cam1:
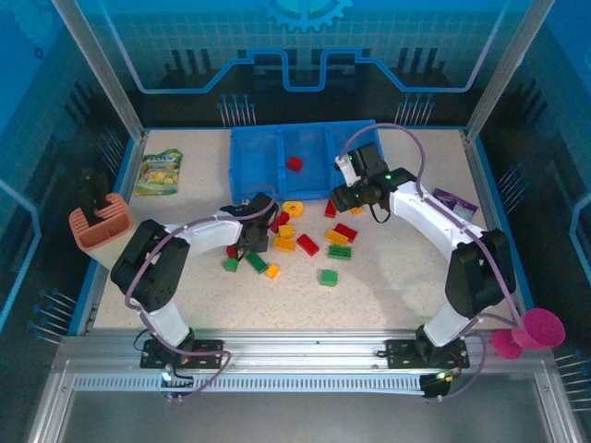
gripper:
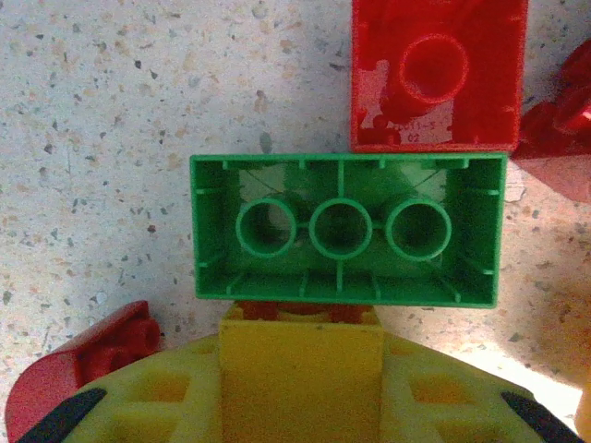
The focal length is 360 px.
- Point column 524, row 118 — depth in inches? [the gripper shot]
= 3.3
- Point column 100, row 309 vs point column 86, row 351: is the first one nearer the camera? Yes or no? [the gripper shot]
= no
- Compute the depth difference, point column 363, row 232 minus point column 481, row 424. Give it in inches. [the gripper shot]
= 1.1
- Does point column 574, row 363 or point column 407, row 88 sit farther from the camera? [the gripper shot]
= point column 574, row 363
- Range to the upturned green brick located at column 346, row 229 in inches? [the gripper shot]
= 3.6
